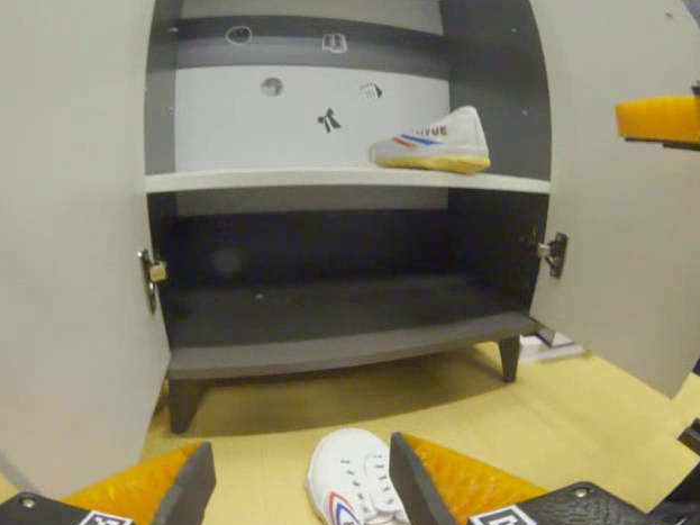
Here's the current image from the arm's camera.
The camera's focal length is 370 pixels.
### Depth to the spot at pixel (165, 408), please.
Approx. 39.8 centimetres.

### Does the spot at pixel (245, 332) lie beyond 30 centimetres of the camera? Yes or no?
Yes.

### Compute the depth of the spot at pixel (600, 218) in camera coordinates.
Approx. 32.0 centimetres.

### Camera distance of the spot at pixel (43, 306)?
Approx. 13.1 centimetres.

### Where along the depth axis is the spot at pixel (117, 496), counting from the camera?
Approx. 7.4 centimetres.

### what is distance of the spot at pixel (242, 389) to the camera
Approx. 46.4 centimetres.

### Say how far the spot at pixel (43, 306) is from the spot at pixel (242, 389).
Approx. 37.8 centimetres.

